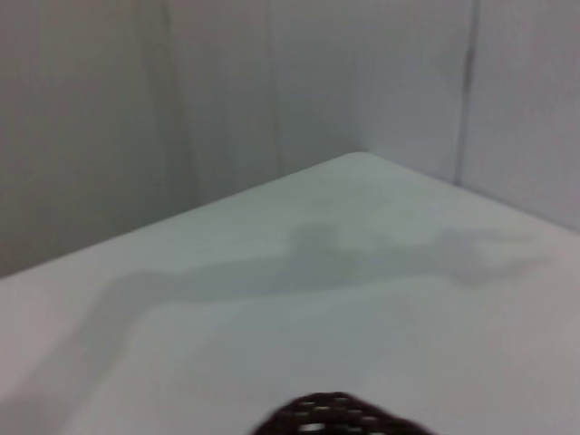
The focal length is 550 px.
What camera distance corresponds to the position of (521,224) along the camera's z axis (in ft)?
1.784

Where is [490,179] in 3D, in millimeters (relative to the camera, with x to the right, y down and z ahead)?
(205, -41, 581)

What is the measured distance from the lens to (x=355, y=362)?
0.399m

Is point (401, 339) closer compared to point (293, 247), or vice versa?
point (401, 339)

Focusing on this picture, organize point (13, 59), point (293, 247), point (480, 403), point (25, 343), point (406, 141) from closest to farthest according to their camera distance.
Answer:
point (480, 403) → point (25, 343) → point (293, 247) → point (406, 141) → point (13, 59)

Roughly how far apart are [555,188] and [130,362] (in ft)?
1.344

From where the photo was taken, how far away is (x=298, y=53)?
0.724 m

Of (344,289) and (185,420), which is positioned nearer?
(185,420)

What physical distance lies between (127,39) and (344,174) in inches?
17.23

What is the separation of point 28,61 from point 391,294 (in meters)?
0.638

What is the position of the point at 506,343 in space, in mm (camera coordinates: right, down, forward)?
(155, 92, 408)

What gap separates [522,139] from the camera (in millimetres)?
534

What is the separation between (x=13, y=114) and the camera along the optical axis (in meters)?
0.810

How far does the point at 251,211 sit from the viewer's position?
60.3 centimetres

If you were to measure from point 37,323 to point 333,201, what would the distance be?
317mm

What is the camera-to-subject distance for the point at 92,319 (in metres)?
0.457

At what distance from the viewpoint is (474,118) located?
567mm

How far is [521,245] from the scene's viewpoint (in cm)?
51.3

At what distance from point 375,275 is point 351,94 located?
0.931 ft

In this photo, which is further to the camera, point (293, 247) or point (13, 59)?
point (13, 59)

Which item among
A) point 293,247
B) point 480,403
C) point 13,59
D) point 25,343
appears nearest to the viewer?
point 480,403

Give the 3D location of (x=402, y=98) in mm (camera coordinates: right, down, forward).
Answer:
(122, -138, 628)

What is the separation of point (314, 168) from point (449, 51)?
0.214m
